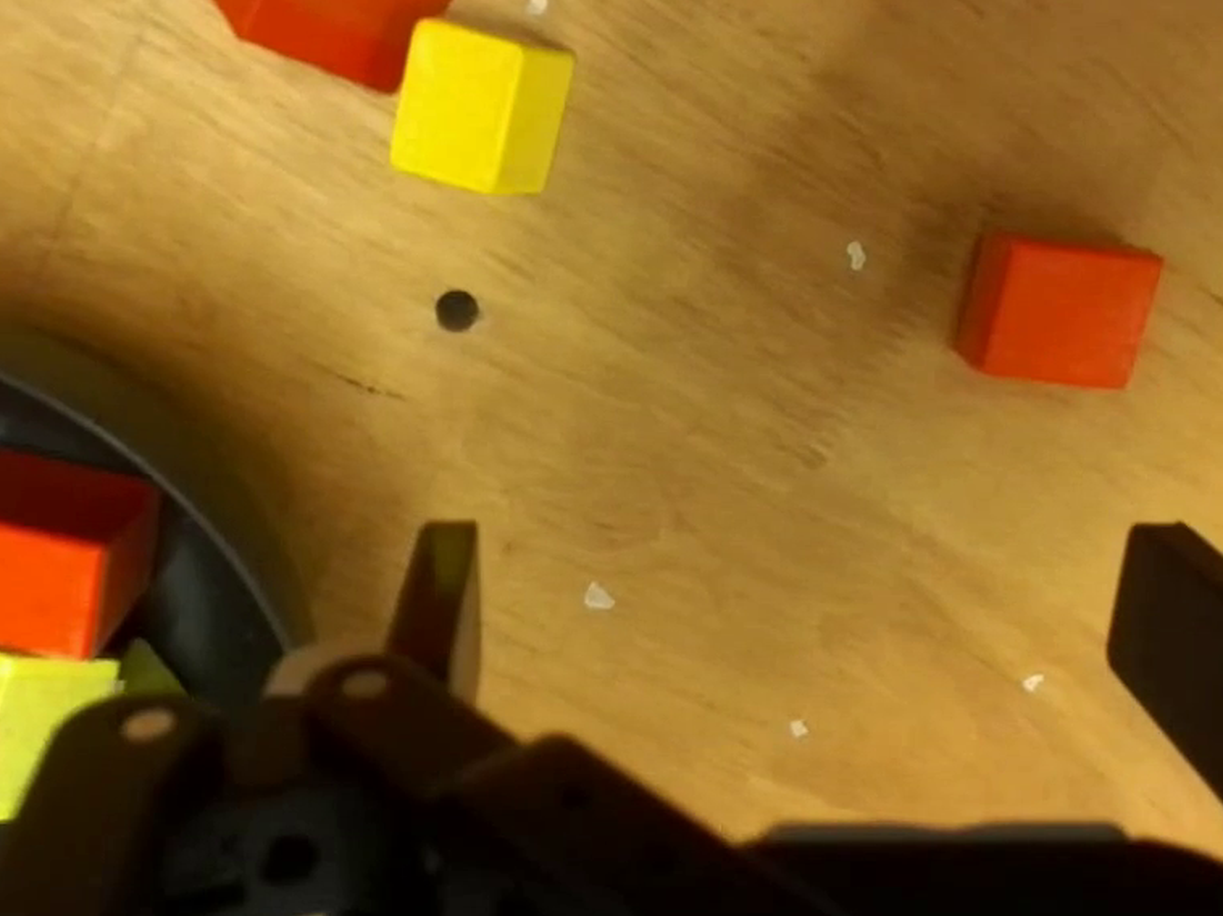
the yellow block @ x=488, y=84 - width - 3.3 cm.
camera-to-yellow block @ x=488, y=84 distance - 21.9 cm.
